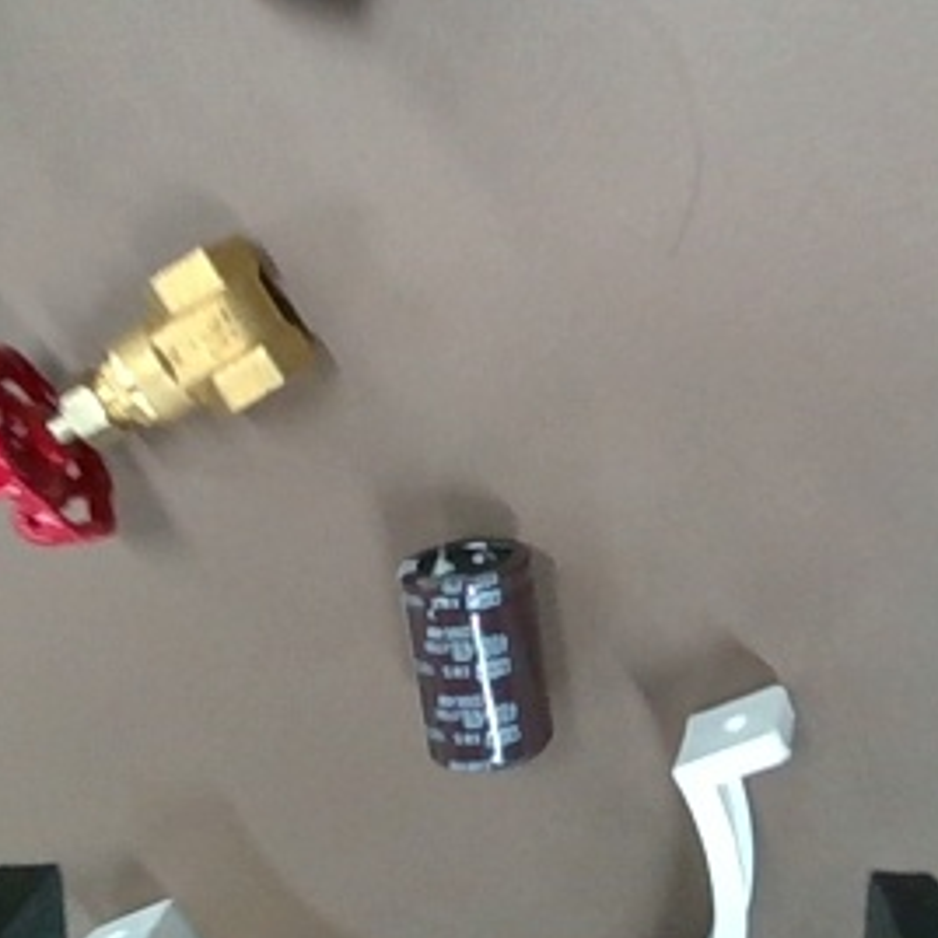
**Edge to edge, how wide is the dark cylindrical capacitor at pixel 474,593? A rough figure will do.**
3 centimetres

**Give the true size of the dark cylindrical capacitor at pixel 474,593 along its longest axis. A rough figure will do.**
5 centimetres

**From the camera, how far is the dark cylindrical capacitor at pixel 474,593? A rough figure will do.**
30 centimetres

